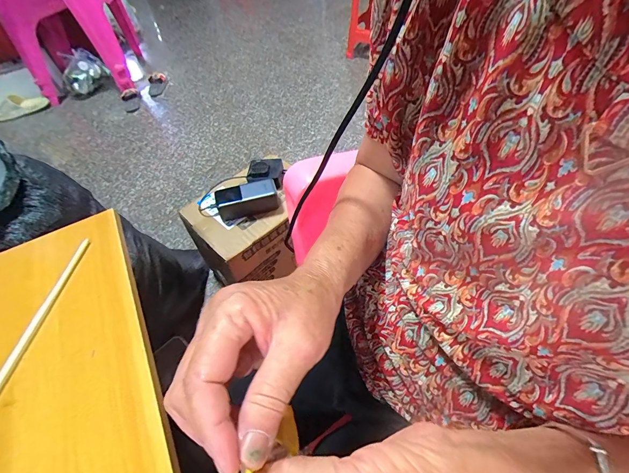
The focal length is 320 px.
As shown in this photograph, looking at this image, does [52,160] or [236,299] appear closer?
[236,299]

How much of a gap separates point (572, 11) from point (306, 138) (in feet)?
4.111

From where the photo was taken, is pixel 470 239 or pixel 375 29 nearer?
pixel 470 239

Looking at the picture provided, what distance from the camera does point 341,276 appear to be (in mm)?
231

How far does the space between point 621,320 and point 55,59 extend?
216.2cm

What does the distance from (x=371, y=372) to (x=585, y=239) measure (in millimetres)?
221

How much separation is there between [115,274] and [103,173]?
125.7 centimetres

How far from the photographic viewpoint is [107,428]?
0.244m

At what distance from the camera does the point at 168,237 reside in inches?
41.76

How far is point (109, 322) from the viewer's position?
12.15 inches

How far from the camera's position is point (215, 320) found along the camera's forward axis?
6.51 inches

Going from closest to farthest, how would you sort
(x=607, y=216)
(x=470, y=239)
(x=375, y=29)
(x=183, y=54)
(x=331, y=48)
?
(x=607, y=216) → (x=470, y=239) → (x=375, y=29) → (x=331, y=48) → (x=183, y=54)

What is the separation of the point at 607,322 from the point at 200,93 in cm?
184.4

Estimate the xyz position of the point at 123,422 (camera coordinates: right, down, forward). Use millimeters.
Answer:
(-148, 143, 247)

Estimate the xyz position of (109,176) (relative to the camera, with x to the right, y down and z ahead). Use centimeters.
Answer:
(-85.9, -25.1, 133.9)

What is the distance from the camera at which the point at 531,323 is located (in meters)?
0.190

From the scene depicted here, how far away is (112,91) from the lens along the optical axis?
1936 mm

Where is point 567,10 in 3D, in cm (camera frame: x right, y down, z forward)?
(10.3, -9.2, 13.0)

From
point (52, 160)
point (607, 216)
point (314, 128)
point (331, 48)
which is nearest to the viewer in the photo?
point (607, 216)

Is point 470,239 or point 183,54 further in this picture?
point 183,54

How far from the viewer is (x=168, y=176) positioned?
1262 mm

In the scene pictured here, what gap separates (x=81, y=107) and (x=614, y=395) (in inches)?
90.02

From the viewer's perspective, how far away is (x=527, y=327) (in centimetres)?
19.1
